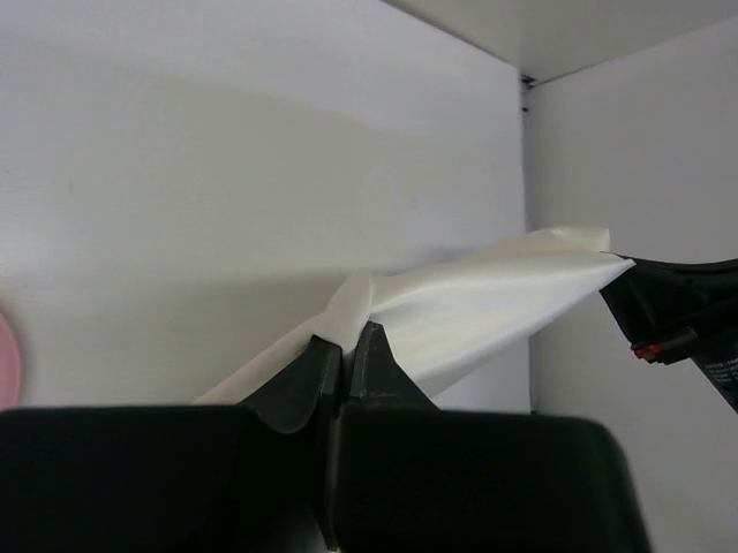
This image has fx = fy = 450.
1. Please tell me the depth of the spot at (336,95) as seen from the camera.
59.1 cm
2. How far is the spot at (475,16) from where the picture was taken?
68.8 cm
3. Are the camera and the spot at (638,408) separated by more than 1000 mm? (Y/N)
N
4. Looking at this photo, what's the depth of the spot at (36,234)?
38.8 cm
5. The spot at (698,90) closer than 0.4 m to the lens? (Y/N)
N
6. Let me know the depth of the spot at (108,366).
41.9 cm
